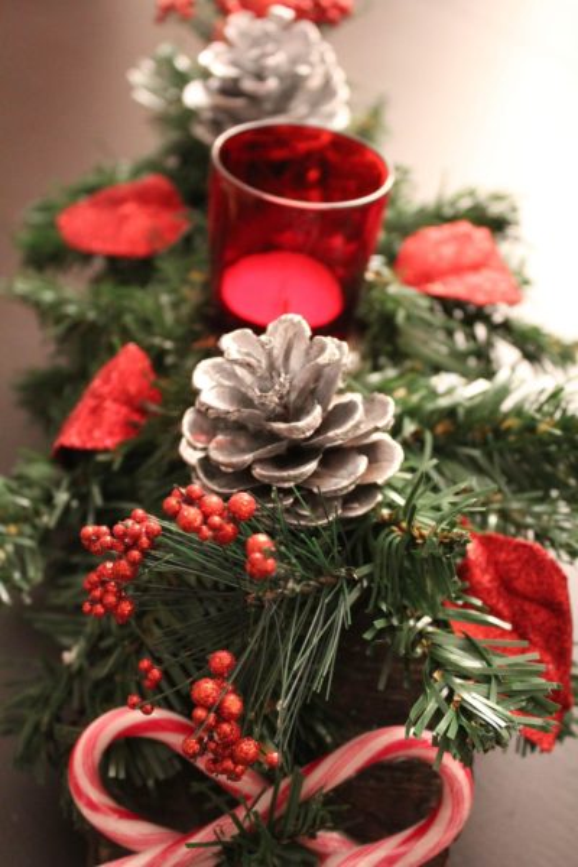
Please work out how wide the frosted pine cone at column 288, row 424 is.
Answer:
55 millimetres.
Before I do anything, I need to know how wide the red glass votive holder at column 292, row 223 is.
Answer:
58 millimetres.
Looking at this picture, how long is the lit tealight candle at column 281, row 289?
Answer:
37 millimetres.
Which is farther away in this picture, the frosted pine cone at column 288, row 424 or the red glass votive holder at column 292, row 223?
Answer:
The red glass votive holder.
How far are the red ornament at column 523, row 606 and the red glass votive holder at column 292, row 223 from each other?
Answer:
127 millimetres.
